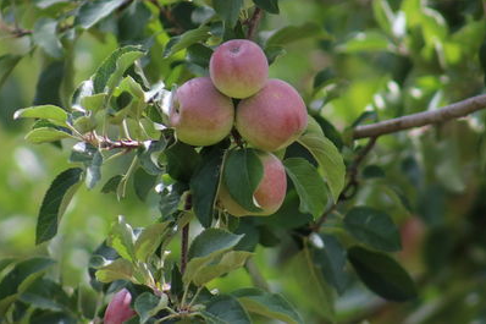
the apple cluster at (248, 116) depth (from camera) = 1.15 meters
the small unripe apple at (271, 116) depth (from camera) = 1.15 meters
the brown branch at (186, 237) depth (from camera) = 1.20 meters
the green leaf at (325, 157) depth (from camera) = 1.24 meters
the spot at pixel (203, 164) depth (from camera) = 1.19 meters
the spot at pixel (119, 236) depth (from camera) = 1.18 meters
